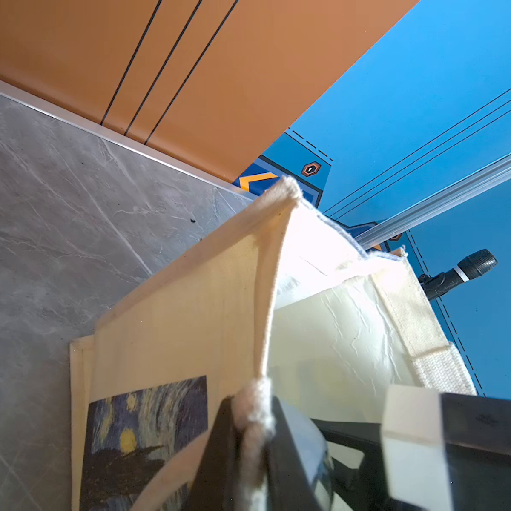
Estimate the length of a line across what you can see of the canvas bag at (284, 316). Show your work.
Physical size ≈ 32.8 cm
Opposite edges: (71, 388), (413, 274)
Apparent size = √((413 − 71)² + (388 − 274)²) = 360 px
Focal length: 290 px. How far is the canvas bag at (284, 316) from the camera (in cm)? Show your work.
Depth = focal length × physical size / apparent size = 290 × 32.8 / 360 = 26.4 cm
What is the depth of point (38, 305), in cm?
28.9
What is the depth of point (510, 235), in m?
0.790
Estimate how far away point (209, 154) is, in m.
0.566
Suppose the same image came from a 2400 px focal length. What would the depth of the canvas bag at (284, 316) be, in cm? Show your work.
Depth = focal length × physical size / apparent size = 2400 × 32.8 / 360 = 218.7 cm
